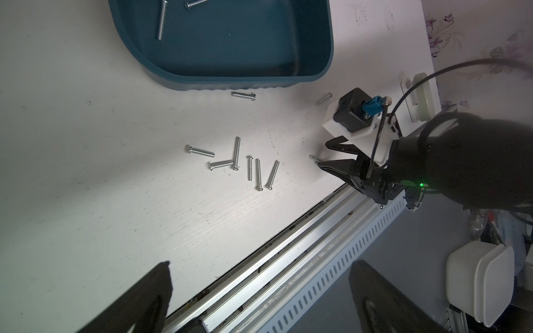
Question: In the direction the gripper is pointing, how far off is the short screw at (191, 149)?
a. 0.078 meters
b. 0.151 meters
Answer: b.

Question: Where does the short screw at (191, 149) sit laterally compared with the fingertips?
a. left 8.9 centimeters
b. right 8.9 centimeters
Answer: a.

